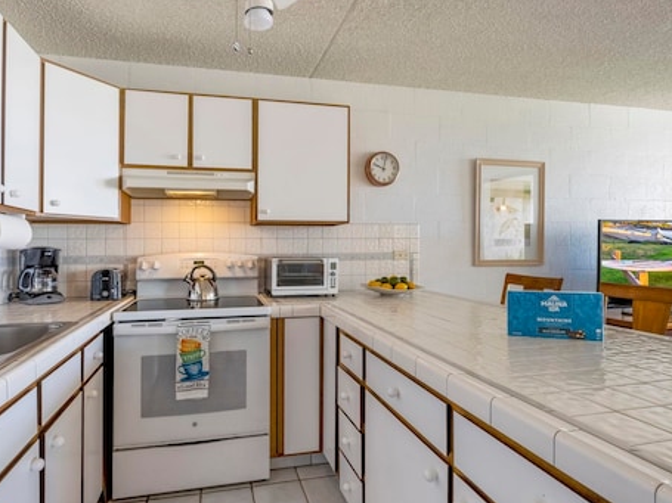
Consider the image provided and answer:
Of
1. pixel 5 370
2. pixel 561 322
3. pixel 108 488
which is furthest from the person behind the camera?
pixel 108 488

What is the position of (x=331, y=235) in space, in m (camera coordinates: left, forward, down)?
(0.05, 2.93, -0.11)

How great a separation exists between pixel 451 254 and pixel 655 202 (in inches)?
77.6

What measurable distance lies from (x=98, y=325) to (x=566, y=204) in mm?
3515

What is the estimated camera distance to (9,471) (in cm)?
92

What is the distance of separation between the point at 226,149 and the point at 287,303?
0.95 m

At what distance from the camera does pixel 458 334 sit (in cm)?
138

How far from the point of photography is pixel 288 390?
84.9 inches

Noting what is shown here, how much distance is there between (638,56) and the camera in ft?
9.37

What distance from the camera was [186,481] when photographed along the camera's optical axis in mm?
1915

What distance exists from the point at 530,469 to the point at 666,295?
124 centimetres

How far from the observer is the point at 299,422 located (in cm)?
217

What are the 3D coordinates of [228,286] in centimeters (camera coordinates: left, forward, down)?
(69, 255, 23)

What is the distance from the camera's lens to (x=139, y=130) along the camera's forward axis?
7.35 ft

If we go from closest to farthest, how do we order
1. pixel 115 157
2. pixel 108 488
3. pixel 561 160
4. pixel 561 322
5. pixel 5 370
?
pixel 5 370, pixel 561 322, pixel 108 488, pixel 115 157, pixel 561 160

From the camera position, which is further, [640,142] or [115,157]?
[640,142]

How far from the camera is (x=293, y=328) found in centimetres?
218

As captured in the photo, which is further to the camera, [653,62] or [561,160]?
[561,160]

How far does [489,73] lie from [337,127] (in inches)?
46.4

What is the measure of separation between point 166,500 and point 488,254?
9.01 ft

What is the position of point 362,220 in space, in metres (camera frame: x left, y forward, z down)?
(-0.18, 3.03, -0.22)

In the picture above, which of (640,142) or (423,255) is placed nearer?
(423,255)

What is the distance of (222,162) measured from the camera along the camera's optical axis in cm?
236
